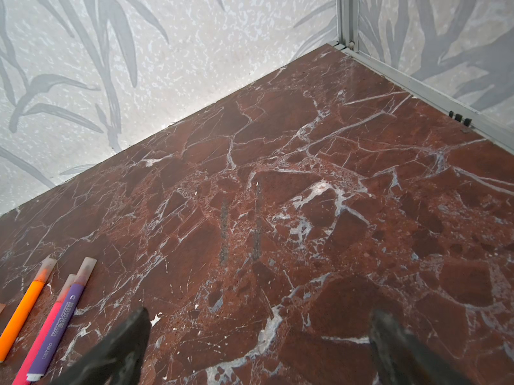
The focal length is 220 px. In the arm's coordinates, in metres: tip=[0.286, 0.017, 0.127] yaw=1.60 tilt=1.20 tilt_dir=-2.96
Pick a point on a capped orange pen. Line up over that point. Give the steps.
Capped orange pen: at (18, 320)
Spot straight below the gripper: (305, 352)
Offset right in the image ~ -0.390 m
Offset up in the image ~ 0.049 m
Image right, in the arm's axes = (cos(yaw), sin(yaw)) = (cos(1.60), sin(1.60)) = (-0.029, 1.000)
Image up, in the arm's axes = (-sin(yaw), cos(yaw)) = (-1.000, -0.029)
Move = offset right * image right + offset up * image up = -0.390 * (-0.029, 1.000) + 0.049 * (-1.000, -0.029) = (-0.038, -0.391) m
Target = tip + move = (0.286, 0.017) + (-0.038, -0.391) = (0.248, -0.374) m
Length of the move = sqrt((-0.038)**2 + (-0.391)**2) = 0.393 m
Lined up already (within 0.02 m)? 0.393 >= 0.02, so no
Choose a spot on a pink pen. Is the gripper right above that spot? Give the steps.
Pink pen: at (43, 336)
Spot straight below the gripper: (305, 352)
Offset right in the image ~ -0.314 m
Offset up in the image ~ 0.026 m
Image right, in the arm's axes = (cos(yaw), sin(yaw)) = (cos(1.60), sin(1.60)) = (-0.029, 1.000)
Image up, in the arm's axes = (-sin(yaw), cos(yaw)) = (-1.000, -0.029)
Move = offset right * image right + offset up * image up = -0.314 * (-0.029, 1.000) + 0.026 * (-1.000, -0.029) = (-0.017, -0.315) m
Target = tip + move = (0.286, 0.017) + (-0.017, -0.315) = (0.269, -0.298) m
Length of the move = sqrt((-0.017)**2 + (-0.315)**2) = 0.315 m
Lined up (within 0.02 m)? 0.315 >= 0.02, so no
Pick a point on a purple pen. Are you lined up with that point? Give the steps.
Purple pen: at (64, 316)
Spot straight below the gripper: (305, 352)
Offset right in the image ~ -0.299 m
Offset up in the image ~ 0.047 m
Image right, in the arm's axes = (cos(yaw), sin(yaw)) = (cos(1.60), sin(1.60)) = (-0.029, 1.000)
Image up, in the arm's axes = (-sin(yaw), cos(yaw)) = (-1.000, -0.029)
Move = offset right * image right + offset up * image up = -0.299 * (-0.029, 1.000) + 0.047 * (-1.000, -0.029) = (-0.038, -0.300) m
Target = tip + move = (0.286, 0.017) + (-0.038, -0.300) = (0.248, -0.283) m
Length of the move = sqrt((-0.038)**2 + (-0.300)**2) = 0.302 m
Lined up (within 0.02 m)? 0.302 >= 0.02, so no
